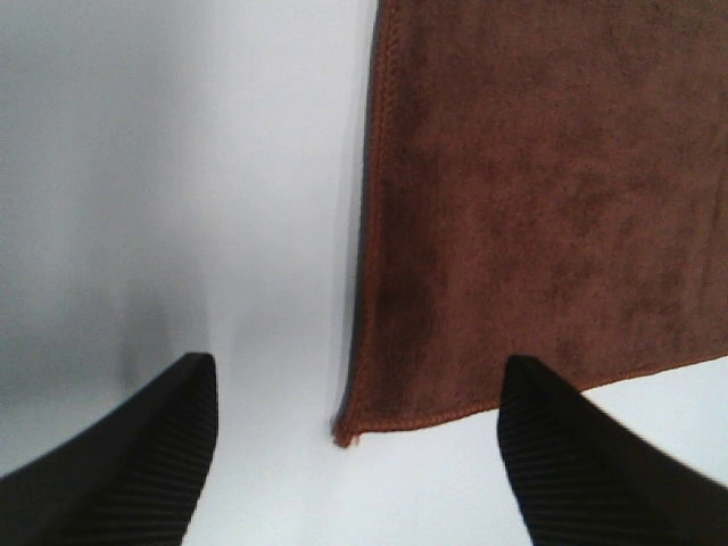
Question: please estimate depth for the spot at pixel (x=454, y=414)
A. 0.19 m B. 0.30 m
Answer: A

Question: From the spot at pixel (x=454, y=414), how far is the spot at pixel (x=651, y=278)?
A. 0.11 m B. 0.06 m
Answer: A

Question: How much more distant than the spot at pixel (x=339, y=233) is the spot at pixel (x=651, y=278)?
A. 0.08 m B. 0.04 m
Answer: A

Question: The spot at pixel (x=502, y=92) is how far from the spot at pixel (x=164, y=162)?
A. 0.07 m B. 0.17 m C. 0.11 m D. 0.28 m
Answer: C

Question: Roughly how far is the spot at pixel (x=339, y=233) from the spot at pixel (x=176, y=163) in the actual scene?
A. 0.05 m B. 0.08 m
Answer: A

